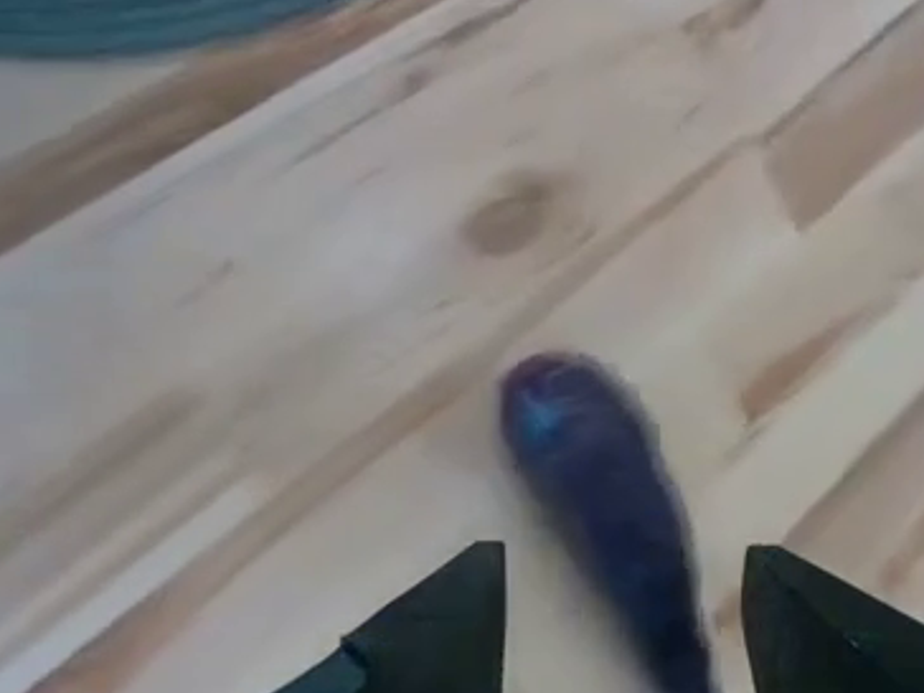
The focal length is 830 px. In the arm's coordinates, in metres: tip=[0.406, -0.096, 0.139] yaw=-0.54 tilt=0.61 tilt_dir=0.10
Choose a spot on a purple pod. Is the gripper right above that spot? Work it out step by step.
Purple pod: pixel (615, 544)
Where the gripper would land: (350, 507)
Offset right in the picture ≈ 0.067 m
Offset up in the picture ≈ -0.011 m
Picture right, in the arm's axes = (cos(yaw), sin(yaw)) = (cos(-0.54), sin(-0.54)) = (0.858, -0.514)
Picture up, in the arm's axes = (-sin(yaw), cos(yaw)) = (0.514, 0.858)
Move = offset right × picture right + offset up × picture up = 0.067 × (0.858, -0.514) + (-0.011) × (0.514, 0.858) = (0.052, -0.044) m
Target = tip + move = (0.406, -0.096) + (0.052, -0.044) = (0.458, -0.140) m
Length of the move = √(0.052² + (-0.044)²) = 0.068 m
Lined up (within 0.02 m)? 0.068 ≥ 0.02, so no
